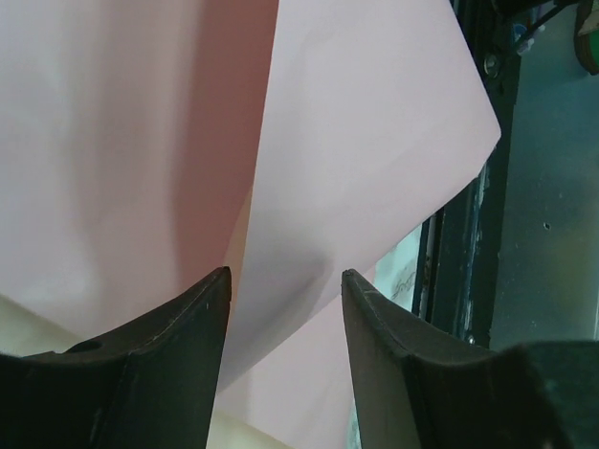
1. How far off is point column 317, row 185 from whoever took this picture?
About 17.3 cm
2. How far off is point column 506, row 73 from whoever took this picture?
About 47.8 cm
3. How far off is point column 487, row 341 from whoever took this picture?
About 48.0 cm
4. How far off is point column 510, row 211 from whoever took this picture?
About 50.0 cm
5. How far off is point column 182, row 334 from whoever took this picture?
About 8.9 cm
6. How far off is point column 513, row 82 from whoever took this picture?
About 49.1 cm
